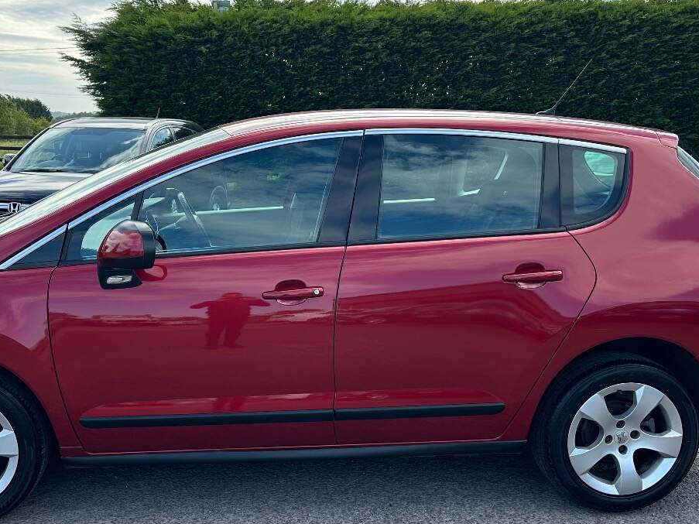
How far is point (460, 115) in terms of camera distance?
12.8 ft

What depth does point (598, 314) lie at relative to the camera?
3.60m

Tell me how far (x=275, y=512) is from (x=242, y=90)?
13.9m

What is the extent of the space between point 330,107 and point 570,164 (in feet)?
46.3

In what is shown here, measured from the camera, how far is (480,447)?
3.71 meters

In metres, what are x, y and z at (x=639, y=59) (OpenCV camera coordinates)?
(5.30, -3.72, 16.73)

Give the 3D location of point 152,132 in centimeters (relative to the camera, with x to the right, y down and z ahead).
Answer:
(-219, -143, 953)

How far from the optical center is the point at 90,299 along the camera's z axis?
11.1 feet

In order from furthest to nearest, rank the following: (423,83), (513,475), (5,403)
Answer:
1. (423,83)
2. (513,475)
3. (5,403)

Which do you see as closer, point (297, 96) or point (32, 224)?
point (32, 224)

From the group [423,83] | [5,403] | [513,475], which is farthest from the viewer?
[423,83]

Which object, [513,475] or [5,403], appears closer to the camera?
[5,403]

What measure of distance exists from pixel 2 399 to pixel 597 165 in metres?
2.65

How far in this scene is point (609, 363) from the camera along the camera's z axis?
12.1ft

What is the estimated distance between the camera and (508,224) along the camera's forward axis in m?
3.68

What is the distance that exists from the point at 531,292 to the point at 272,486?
4.79ft

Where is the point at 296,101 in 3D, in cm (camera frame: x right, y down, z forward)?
(-104, -309, 1690)

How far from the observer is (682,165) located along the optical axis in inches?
154

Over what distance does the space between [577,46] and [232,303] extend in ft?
48.1

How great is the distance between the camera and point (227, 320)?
11.1 ft

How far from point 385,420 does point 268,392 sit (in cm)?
50

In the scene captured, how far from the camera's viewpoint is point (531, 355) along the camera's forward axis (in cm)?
360
